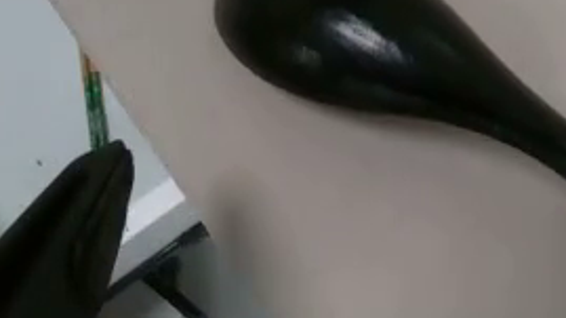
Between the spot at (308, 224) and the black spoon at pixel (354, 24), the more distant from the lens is the spot at (308, 224).
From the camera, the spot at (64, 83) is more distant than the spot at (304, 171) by 17.5 inches.
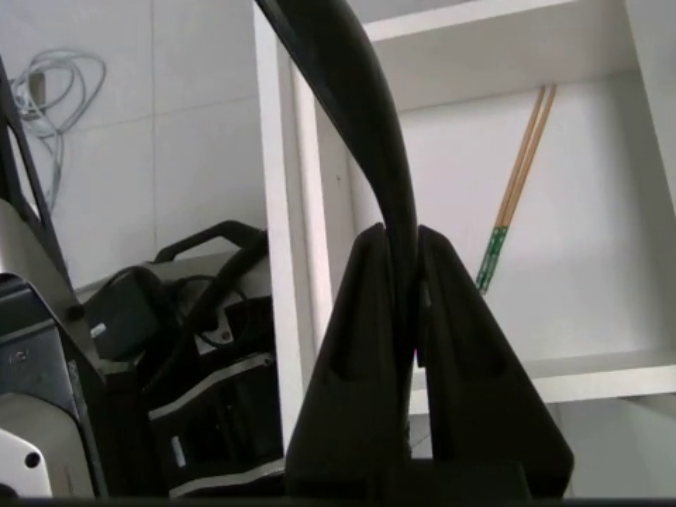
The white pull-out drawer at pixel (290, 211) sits 13.8 inches from the camera.
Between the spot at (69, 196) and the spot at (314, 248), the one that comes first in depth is the spot at (314, 248).
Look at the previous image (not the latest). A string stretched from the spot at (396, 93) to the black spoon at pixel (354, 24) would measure 0.7 inches.
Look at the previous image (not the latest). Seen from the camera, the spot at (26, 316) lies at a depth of 3.4 inches.
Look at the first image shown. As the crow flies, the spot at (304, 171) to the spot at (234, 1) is 1.8 inches.
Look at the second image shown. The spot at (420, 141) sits 20.1 inches from the camera.
